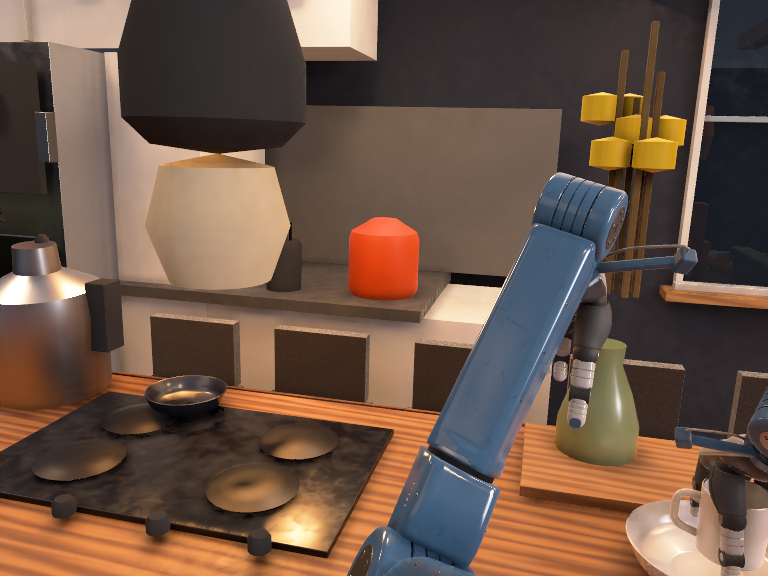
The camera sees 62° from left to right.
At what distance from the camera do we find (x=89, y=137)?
2.48m

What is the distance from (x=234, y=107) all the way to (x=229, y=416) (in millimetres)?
673

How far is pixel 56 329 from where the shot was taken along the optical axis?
1.40 meters

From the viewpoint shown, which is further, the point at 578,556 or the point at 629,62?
the point at 629,62

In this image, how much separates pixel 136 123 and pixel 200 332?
3.075 feet

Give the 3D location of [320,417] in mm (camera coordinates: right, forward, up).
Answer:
(-143, 1446, -292)

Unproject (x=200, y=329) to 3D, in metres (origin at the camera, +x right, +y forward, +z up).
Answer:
(-0.635, 2.220, -0.144)

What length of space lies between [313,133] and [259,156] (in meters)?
0.28

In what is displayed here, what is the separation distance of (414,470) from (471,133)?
2410 mm

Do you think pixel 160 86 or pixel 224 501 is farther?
pixel 160 86

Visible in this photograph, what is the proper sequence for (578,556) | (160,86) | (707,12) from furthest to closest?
(707,12) → (160,86) → (578,556)

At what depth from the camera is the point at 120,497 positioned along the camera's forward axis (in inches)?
42.59

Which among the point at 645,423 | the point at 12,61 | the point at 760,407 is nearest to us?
the point at 760,407

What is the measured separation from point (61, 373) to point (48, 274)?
22.5 centimetres

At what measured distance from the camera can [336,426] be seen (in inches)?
54.13

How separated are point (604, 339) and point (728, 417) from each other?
9.000 ft

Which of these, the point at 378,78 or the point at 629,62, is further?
the point at 378,78

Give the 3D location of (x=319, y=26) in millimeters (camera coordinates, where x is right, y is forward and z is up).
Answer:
(-253, 2520, 1027)

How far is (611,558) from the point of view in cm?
97.7

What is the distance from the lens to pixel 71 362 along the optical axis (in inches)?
56.87

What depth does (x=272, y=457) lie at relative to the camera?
123.3 cm

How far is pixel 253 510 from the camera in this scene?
1.04 metres

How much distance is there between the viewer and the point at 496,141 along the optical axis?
2855 millimetres
